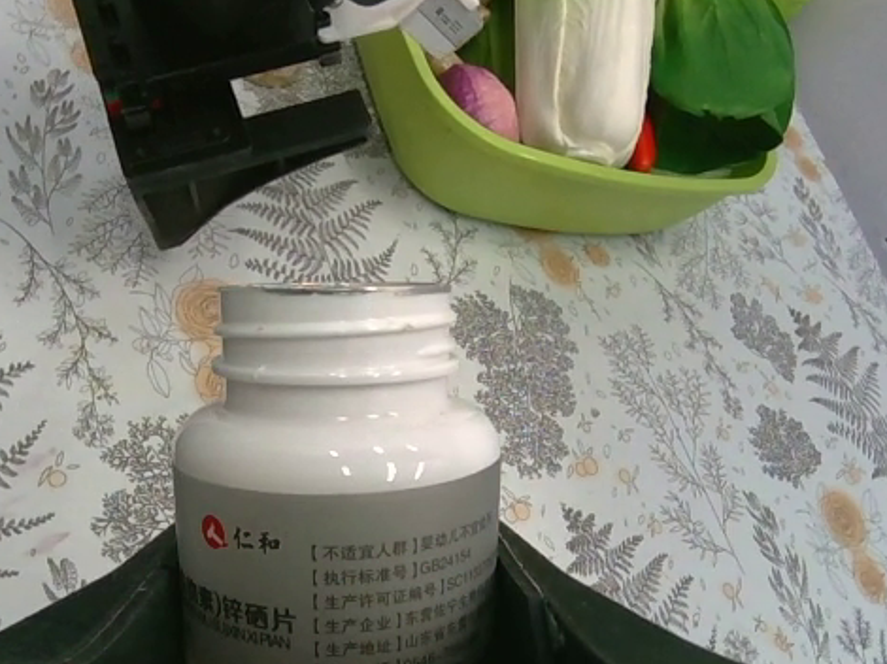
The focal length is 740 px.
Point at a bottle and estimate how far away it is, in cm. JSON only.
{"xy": [338, 489], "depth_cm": 9.3}
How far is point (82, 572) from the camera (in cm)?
30.6
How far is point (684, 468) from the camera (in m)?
0.452
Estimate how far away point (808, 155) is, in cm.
67.2
